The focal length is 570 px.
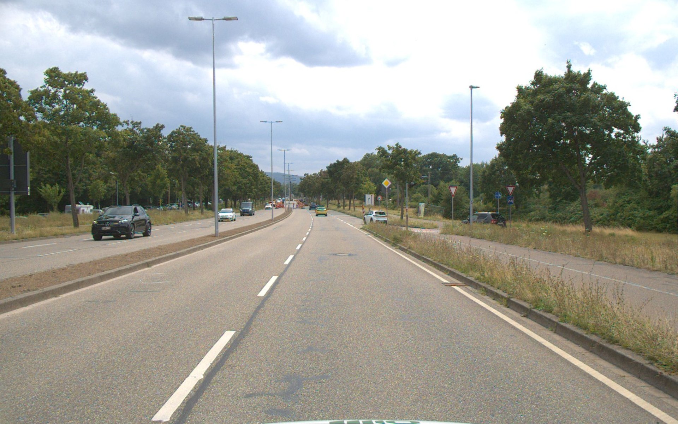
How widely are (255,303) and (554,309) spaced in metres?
4.60

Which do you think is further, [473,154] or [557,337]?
[473,154]

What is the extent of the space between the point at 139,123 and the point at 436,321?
49.3 meters

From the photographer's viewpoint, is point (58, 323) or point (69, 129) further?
point (69, 129)

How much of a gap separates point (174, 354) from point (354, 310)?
3384mm

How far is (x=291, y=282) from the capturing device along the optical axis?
11902 mm

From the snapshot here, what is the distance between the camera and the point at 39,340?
260 inches

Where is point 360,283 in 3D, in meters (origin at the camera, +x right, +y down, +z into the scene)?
(0.33, 1.47, 11.78)

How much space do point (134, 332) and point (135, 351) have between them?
980 millimetres

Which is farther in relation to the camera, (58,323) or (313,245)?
(313,245)

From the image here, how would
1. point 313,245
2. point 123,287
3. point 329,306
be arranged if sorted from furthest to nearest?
point 313,245 → point 123,287 → point 329,306

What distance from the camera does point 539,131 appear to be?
44.8 m

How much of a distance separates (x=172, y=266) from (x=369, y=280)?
5.57 m

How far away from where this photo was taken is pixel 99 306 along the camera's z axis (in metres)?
8.85

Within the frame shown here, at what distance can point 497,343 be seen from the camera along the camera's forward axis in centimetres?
663

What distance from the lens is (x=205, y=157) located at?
78.4 m

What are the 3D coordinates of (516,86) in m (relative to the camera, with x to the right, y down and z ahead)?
(12.85, -8.69, 42.60)

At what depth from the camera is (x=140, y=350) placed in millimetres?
6097

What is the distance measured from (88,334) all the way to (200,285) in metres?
4.53

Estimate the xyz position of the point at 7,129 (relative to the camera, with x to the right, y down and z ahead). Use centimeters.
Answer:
(-1775, -397, 3004)

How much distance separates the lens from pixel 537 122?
38320 millimetres

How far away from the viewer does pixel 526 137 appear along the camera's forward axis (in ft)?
126

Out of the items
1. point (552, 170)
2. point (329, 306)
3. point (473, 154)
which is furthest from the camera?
point (552, 170)
